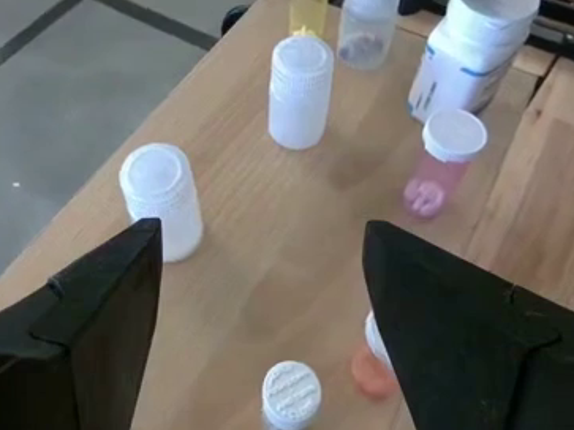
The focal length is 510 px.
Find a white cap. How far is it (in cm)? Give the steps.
Position in the image: (291, 388)
Edges: (263, 396), (320, 396)
Apparent span = 320 − 263 = 57 px
Real span ≈ 1.7 cm
Distance = focal length × real span / apparent span = 510 × 1.7 / 57 = 15.2 cm
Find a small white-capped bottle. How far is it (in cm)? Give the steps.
Position in the image: (154, 177)
Edges: (130, 212), (196, 192)
Apparent span = √((196 − 130)² + (212 − 192)²) = 69 px
Real span ≈ 3.1 cm
Distance = focal length × real span / apparent span = 510 × 3.1 / 69 = 22.9 cm
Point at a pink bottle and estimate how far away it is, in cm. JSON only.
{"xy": [453, 128], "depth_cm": 22.8}
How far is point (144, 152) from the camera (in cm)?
22.9
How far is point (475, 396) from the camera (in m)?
0.069
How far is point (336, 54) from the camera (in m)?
0.344
